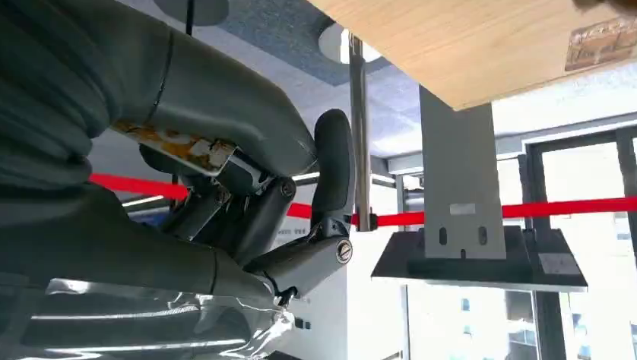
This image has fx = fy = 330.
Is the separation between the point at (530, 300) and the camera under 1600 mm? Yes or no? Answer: No
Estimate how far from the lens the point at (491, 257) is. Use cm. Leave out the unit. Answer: 82.9
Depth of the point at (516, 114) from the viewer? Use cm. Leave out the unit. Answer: 230.8
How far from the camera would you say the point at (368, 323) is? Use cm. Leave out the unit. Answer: 286.0
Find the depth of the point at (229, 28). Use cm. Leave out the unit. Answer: 141.2
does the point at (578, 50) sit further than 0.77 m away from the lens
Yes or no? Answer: No
